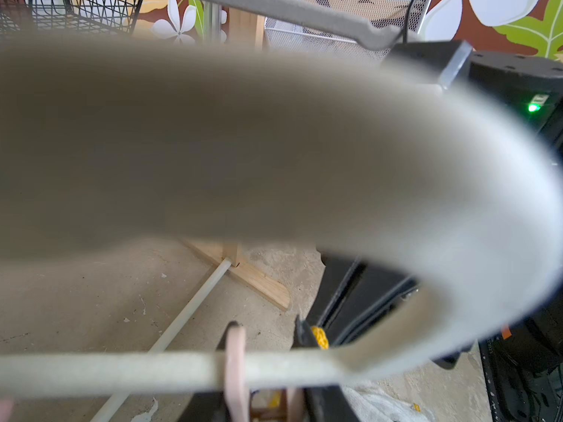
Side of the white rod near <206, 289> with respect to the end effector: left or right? Confirmed: left.
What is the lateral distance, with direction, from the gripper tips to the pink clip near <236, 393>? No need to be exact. Roughly 8 mm to the left.
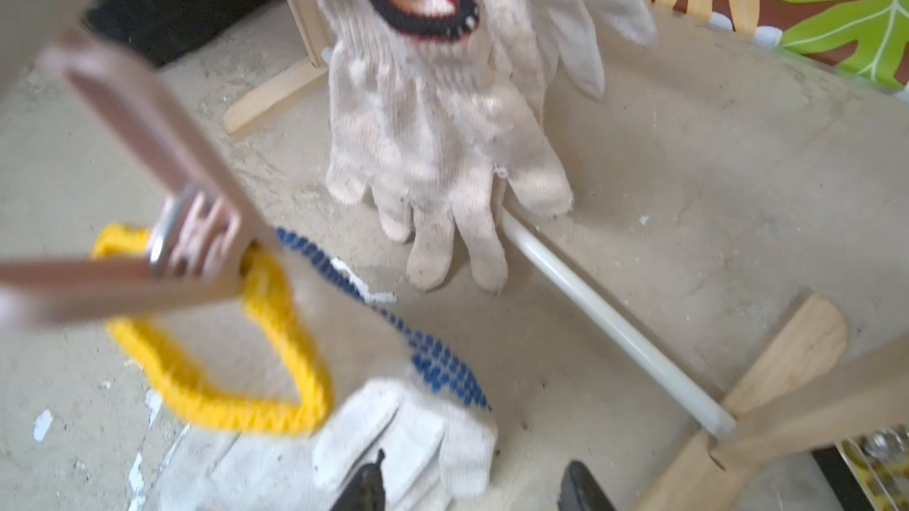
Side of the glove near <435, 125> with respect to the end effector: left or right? Confirmed: left.
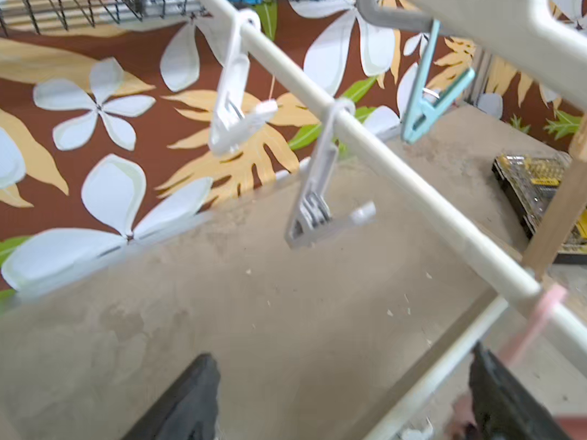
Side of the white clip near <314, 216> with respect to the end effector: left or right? Confirmed: left.
